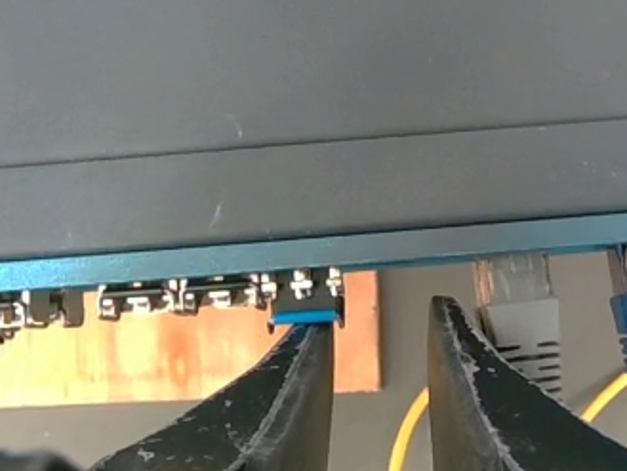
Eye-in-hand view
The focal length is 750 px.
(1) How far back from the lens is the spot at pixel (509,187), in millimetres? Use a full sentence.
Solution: From the viewpoint of this photo, the spot at pixel (509,187) is 121 millimetres away.
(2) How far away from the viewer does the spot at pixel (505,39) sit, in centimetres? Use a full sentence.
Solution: From the lens, the spot at pixel (505,39) is about 12.4 centimetres away.
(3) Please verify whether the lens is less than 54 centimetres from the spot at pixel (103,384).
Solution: Yes.
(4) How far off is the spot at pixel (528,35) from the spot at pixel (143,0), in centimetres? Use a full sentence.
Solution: As the crow flies, the spot at pixel (143,0) to the spot at pixel (528,35) is 6.7 centimetres.
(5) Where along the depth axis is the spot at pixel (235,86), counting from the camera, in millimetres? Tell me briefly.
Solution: The depth of the spot at pixel (235,86) is 128 millimetres.
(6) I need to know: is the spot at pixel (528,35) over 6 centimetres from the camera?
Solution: Yes.
